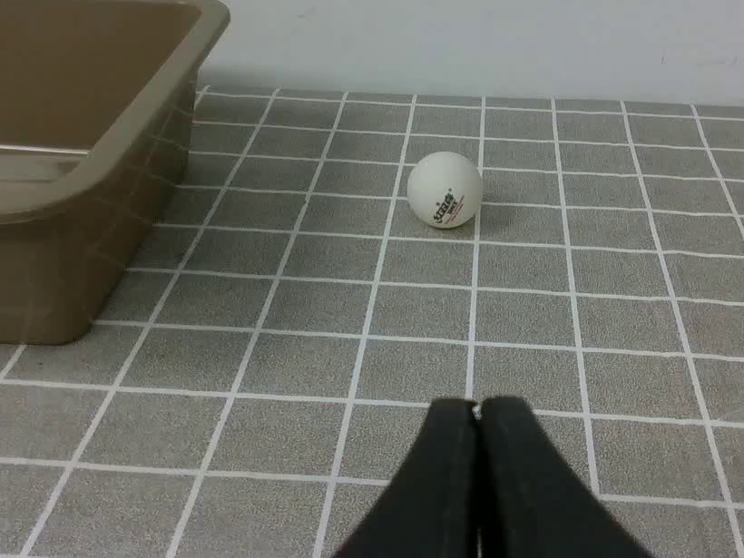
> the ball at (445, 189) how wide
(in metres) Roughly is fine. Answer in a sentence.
For the ball at (445, 189), the width is 0.04 m.
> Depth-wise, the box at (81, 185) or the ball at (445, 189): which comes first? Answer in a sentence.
In the depth comparison of the box at (81, 185) and the ball at (445, 189), the closer one is the box.
